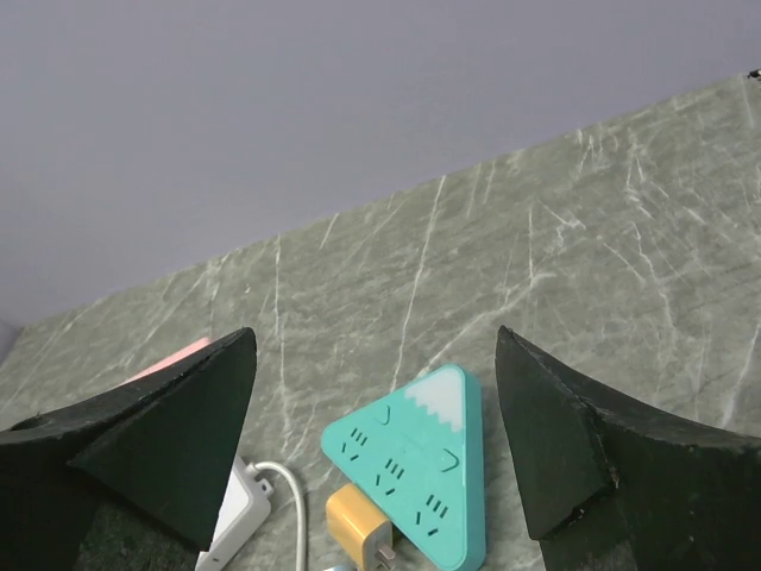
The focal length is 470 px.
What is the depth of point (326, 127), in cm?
53.9
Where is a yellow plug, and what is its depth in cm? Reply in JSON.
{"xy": [358, 524], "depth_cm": 31.4}
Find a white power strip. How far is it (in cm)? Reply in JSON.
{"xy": [244, 510], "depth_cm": 37.1}
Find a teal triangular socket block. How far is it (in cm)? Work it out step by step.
Location: (410, 449)
Edge pixels: (387, 513), (482, 420)
Size in pixels = sqrt((482 - 387)^2 + (513 - 420)^2) = 133 px
True size: about 9.3 cm
Depth = focal length * true size / size in pixels = 470 * 9.3 / 133 = 32.9 cm
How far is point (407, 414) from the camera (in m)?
0.35
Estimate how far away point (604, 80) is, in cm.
49.1
